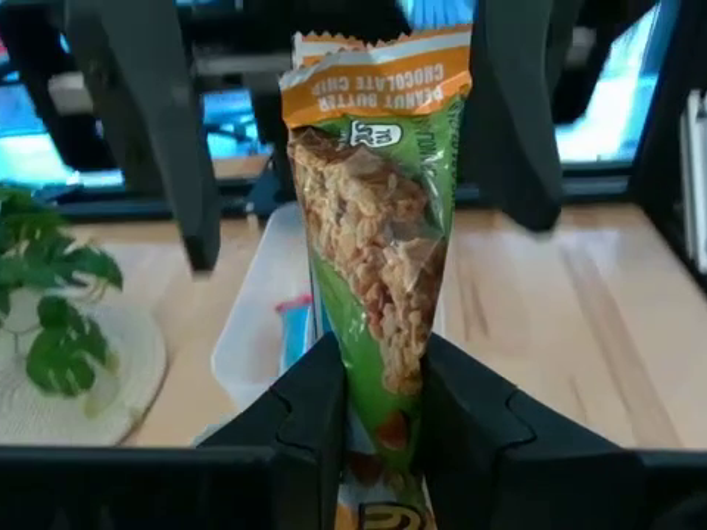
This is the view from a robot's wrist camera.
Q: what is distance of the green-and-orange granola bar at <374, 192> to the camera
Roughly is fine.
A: Roughly 82 mm.
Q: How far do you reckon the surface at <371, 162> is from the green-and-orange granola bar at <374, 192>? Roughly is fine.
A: Roughly 6 mm.
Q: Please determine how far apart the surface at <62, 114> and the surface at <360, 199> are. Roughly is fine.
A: Roughly 113 mm.
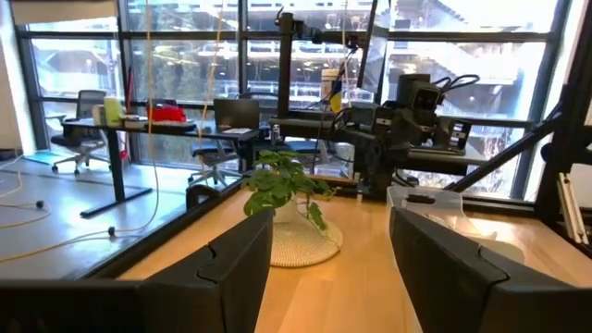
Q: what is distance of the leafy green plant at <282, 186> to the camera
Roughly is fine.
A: Roughly 516 mm.
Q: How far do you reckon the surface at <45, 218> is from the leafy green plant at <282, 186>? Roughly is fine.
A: Roughly 2824 mm.
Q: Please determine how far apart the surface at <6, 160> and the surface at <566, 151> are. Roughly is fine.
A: Roughly 5143 mm.
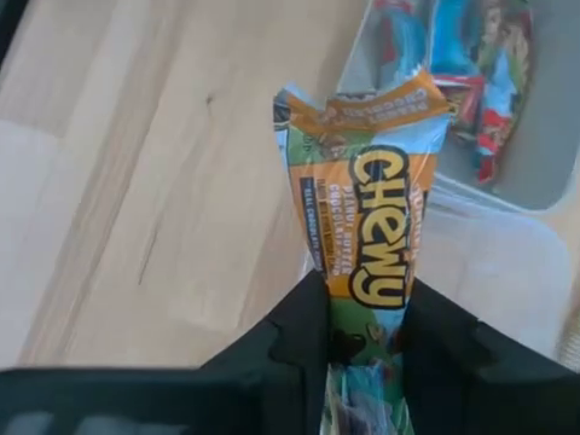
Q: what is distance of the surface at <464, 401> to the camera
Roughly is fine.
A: Roughly 62 mm.
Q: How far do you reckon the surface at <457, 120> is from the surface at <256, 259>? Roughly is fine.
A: Roughly 164 mm.
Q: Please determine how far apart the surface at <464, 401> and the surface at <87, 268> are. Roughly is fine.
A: Roughly 246 mm.
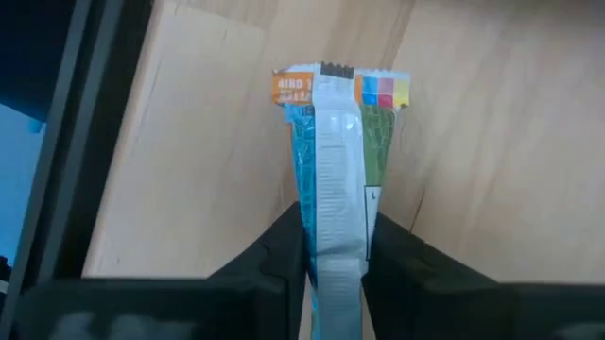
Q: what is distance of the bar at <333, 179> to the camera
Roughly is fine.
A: Roughly 80 mm.
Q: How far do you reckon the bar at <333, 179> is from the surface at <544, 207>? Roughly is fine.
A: Roughly 76 mm.
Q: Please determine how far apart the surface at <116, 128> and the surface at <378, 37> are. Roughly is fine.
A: Roughly 105 mm.
